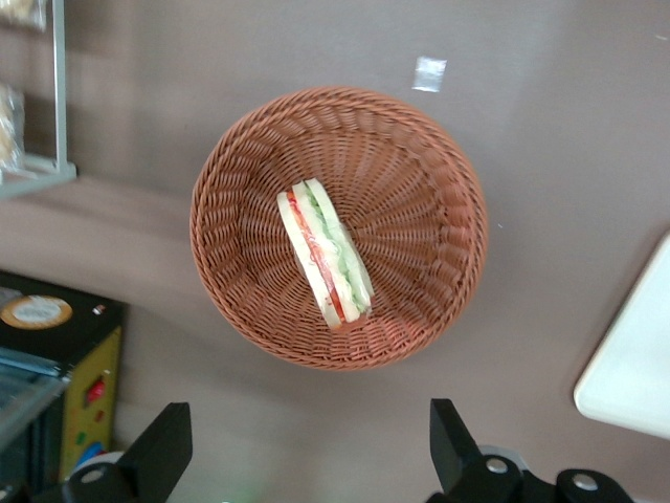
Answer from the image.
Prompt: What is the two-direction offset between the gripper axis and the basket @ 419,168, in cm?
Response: It's 9.7cm to the right and 10.0cm up.

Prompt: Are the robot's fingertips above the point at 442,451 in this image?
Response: Yes.

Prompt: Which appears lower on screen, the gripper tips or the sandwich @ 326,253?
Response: In the picture, the gripper tips appear lower than the sandwich @ 326,253.

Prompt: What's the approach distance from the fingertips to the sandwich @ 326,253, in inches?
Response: That'd be 8.4in.

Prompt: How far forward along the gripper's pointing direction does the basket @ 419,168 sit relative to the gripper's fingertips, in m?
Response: The basket @ 419,168 is 0.274m ahead.

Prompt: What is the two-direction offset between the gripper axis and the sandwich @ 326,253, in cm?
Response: Move 0.2cm to the right and 2.1cm up.

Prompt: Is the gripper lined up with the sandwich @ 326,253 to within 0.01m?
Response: No

